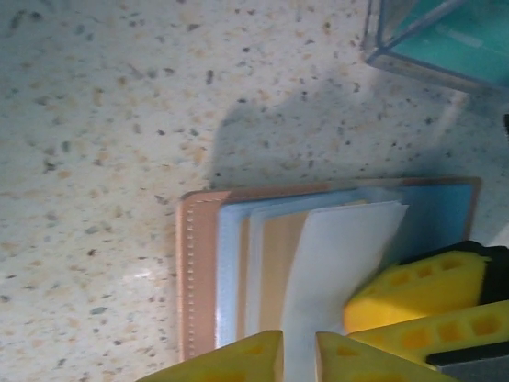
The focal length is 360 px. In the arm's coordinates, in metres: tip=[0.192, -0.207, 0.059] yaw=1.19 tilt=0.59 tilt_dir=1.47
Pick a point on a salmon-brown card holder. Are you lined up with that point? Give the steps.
Salmon-brown card holder: at (197, 276)
Spot straight below the gripper: (227, 275)
Offset right in the picture ≈ -0.011 m
Offset up in the picture ≈ 0.003 m
Picture right, in the arm's axes = (cos(yaw), sin(yaw)) = (cos(1.19), sin(1.19)) = (0.372, 0.928)
Picture up, in the arm's axes = (-sin(yaw), cos(yaw)) = (-0.928, 0.372)
Move = offset right × picture right + offset up × picture up = -0.011 × (0.372, 0.928) + 0.003 × (-0.928, 0.372) = (-0.007, -0.009) m
New position = tip + move = (0.192, -0.207) + (-0.007, -0.009) = (0.185, -0.216) m
Distance to move = √((-0.007)² + (-0.009)²) = 0.011 m
Lined up (within 0.02 m)? 0.011 < 0.02, so yes
